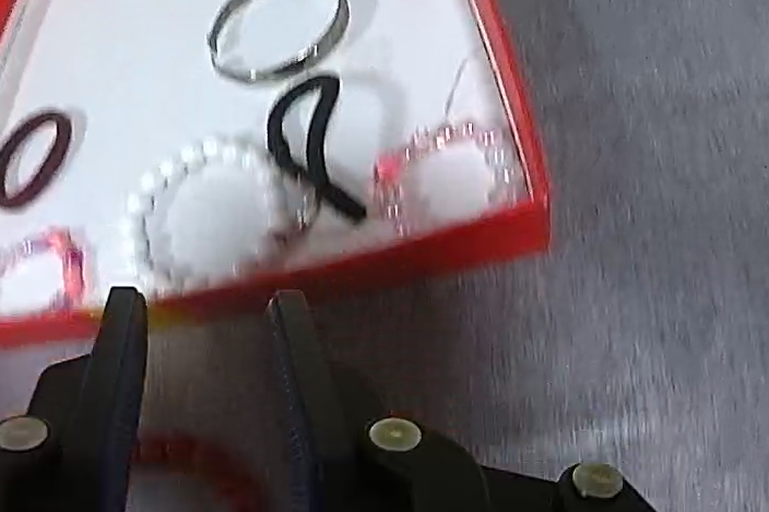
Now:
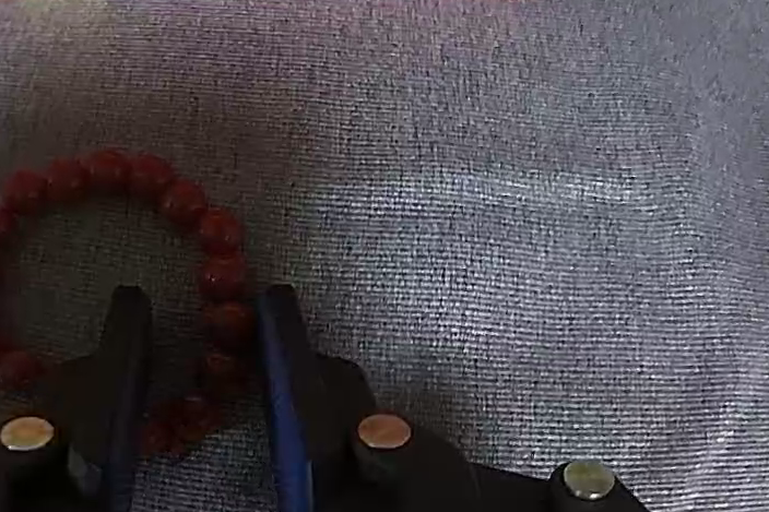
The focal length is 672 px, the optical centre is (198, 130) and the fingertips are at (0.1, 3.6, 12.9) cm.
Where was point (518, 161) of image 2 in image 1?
[545, 424]
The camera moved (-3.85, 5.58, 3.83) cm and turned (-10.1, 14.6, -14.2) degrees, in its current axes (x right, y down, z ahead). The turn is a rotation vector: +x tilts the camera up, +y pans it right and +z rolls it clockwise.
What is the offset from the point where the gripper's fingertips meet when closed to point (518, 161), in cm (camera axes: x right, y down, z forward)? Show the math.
Same point in image 1: (545, 424)
Lens distortion: too large to triangulate
Estimated depth ≈ 13.4 cm
Right of the camera ≈ 6.9 cm
Down from the camera ≈ 0.7 cm
Offset = (right, down, depth) - fingertips = (6.9, 0.7, 13.4) - (0.1, 3.6, 12.9) = (6.8, -2.9, 0.5) cm
Would the fingertips close on that exact spot? no
